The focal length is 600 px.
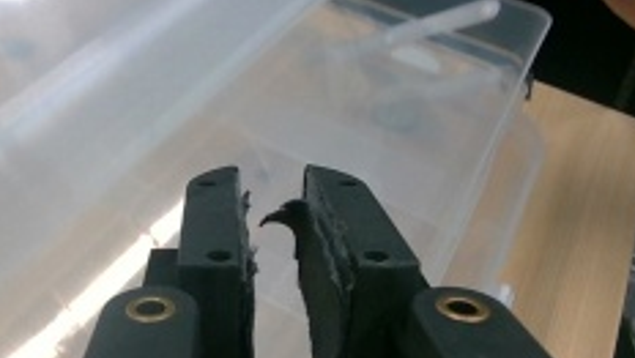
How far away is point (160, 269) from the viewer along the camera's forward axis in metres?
0.09

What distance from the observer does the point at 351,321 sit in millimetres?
84

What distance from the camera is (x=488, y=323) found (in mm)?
76

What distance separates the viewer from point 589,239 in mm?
454

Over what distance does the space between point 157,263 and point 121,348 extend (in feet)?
0.09

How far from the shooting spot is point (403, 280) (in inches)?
3.25

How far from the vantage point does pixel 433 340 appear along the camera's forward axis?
0.235ft

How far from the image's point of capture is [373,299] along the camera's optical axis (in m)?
0.08

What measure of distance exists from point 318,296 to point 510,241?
1.191ft

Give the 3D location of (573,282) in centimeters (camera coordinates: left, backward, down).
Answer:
(-16.8, -42.0, 7.0)

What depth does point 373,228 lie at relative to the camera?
93 mm

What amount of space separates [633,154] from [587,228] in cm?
11.9

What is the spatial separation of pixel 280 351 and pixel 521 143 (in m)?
0.29

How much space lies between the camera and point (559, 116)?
1.847ft

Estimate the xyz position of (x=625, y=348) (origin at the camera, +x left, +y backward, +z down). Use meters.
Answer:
(-0.218, -0.453, 0.123)

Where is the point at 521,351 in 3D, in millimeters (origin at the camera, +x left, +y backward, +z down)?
(-23, -71, 20)
